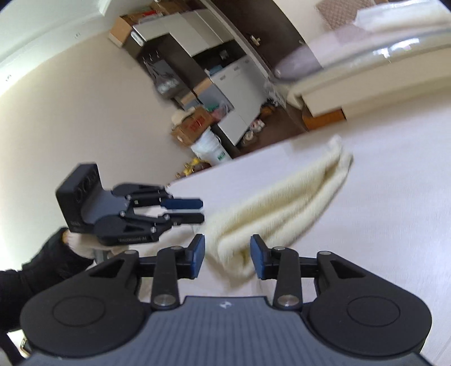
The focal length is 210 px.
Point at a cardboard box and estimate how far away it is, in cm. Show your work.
Location: (194, 125)
Opposite edges: (184, 118), (201, 134)
Span in pixels = √((201 - 184)² + (134 - 118)²) = 23 px
True span ≈ 24.2 cm
Depth = focal length · true span / span in pixels = 210 · 24.2 / 23 = 221.0 cm
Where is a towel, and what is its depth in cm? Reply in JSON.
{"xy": [284, 210], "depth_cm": 18.9}
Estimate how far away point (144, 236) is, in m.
0.242
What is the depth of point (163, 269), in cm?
7.3
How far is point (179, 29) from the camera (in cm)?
200.4
